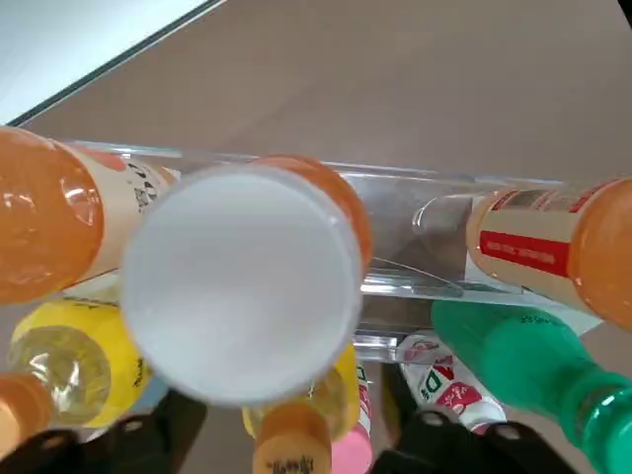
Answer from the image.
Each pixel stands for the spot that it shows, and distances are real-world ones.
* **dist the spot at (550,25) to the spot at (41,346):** 54.2 cm.
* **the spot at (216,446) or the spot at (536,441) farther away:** The spot at (216,446).
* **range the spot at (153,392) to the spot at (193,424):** 14.6 cm.
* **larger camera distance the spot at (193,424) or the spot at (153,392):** The spot at (153,392).
